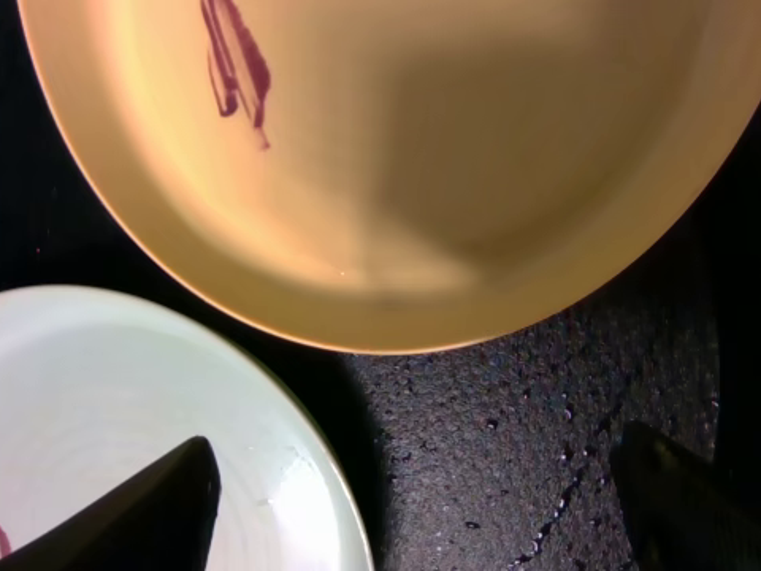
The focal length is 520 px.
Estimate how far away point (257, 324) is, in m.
0.139
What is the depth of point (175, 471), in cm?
7.9
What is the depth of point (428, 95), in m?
0.140
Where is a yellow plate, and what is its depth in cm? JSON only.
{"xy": [392, 168], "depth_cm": 14.3}
